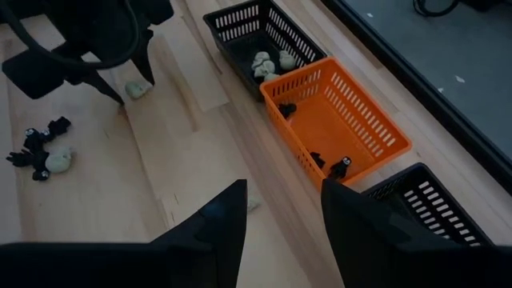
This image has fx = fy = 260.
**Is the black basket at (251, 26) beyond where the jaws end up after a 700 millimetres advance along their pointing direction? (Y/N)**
N

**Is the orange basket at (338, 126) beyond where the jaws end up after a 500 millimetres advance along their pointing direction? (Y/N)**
N

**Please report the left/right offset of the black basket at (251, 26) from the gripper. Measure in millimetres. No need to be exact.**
22 millimetres to the left

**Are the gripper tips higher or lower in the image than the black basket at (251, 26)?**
lower

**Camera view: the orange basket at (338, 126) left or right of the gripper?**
right

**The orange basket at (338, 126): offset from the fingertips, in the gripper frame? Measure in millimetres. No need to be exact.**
100 millimetres to the right, 45 millimetres down and 248 millimetres forward

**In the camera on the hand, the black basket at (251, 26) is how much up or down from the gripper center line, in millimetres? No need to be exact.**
89 millimetres up

